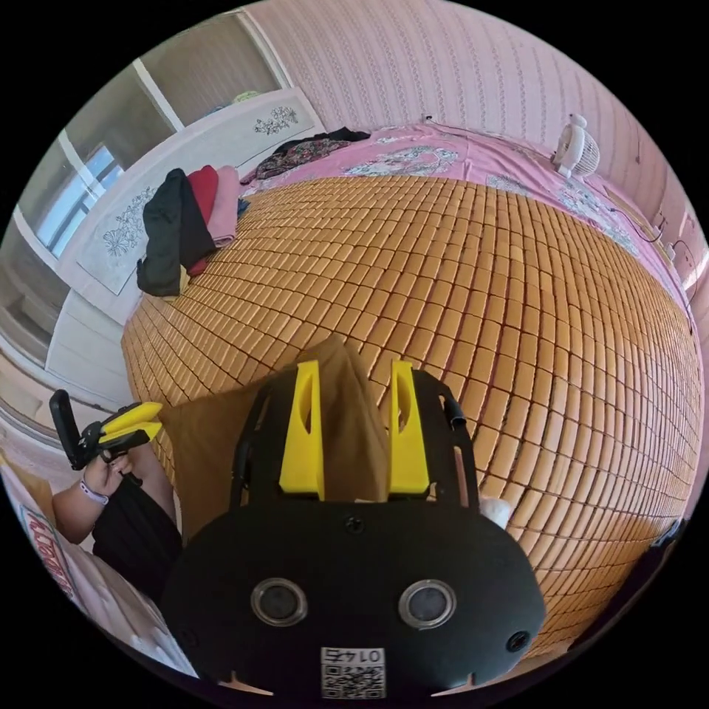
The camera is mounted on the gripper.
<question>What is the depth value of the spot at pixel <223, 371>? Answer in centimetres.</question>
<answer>26.7</answer>
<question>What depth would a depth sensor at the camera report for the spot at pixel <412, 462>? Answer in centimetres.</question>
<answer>6.4</answer>
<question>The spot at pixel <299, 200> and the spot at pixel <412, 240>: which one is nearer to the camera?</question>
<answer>spot at pixel <412, 240></answer>
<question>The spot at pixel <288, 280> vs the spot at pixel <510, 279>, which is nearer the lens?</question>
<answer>spot at pixel <510, 279></answer>
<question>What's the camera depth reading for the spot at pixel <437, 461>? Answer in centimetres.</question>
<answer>6.4</answer>
